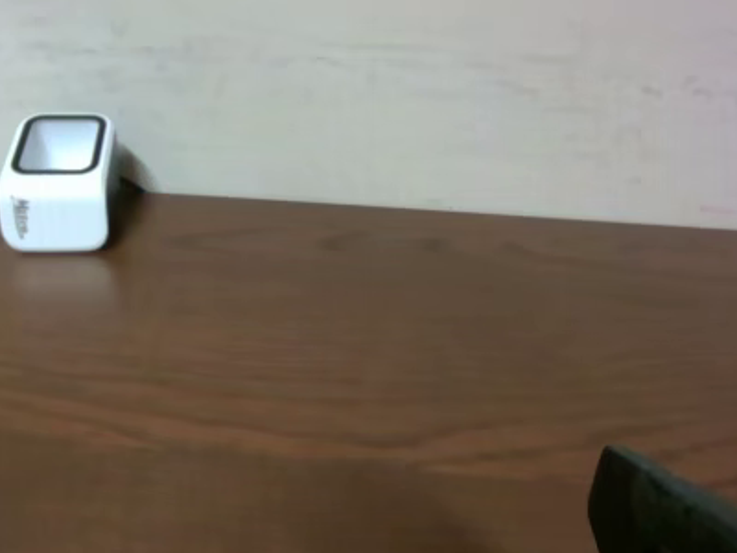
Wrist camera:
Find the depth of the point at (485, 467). 32.5 centimetres.
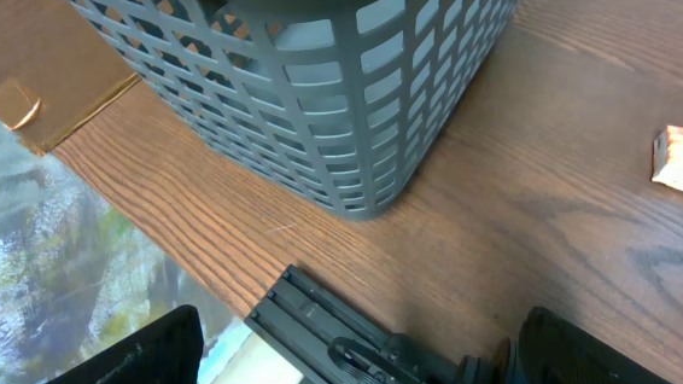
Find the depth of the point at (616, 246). 32.2 centimetres.
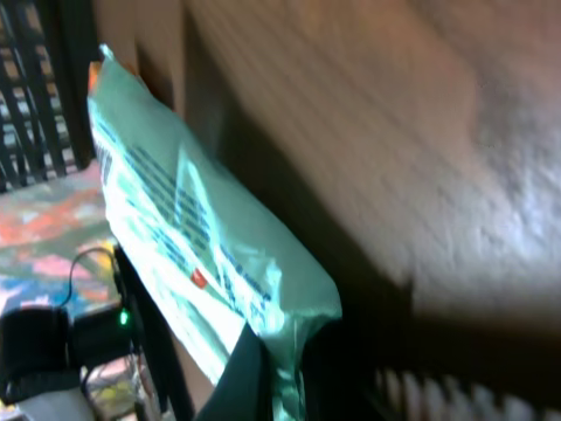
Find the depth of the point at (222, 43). 10.4 centimetres.
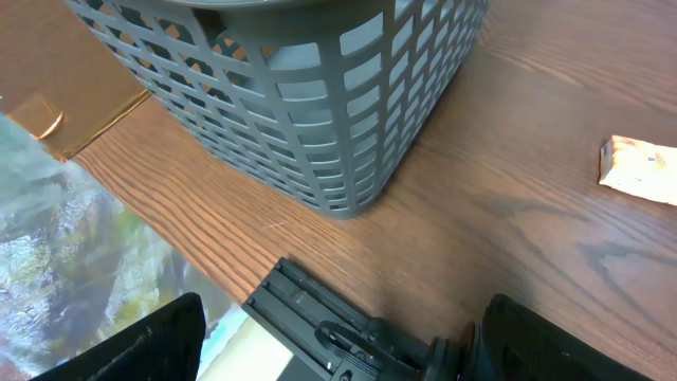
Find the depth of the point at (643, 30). 46.3 centimetres.
